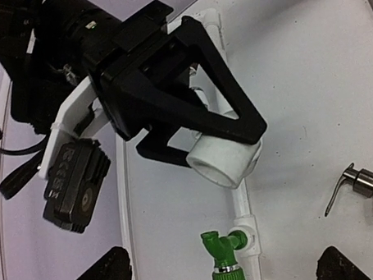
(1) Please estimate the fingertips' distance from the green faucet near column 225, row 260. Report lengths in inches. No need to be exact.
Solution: 9
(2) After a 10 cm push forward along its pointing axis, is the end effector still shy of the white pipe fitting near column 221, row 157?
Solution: nope
